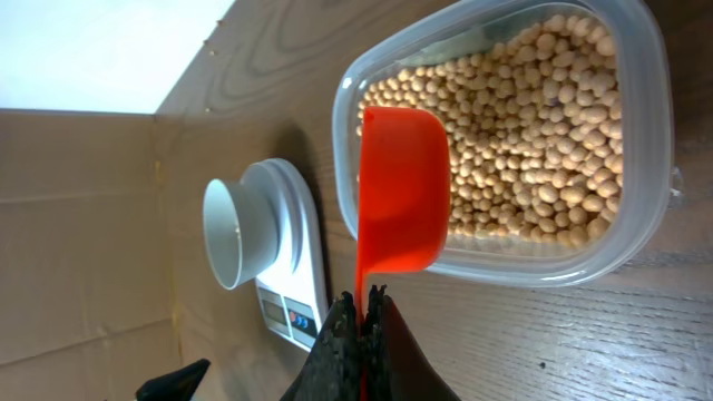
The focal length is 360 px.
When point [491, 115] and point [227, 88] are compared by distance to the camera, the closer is point [491, 115].
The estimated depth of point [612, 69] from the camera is 5.0 in.
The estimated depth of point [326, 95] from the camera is 14.0 in.
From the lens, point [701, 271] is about 6.0 in away.
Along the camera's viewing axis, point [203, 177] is 27.9 in out.
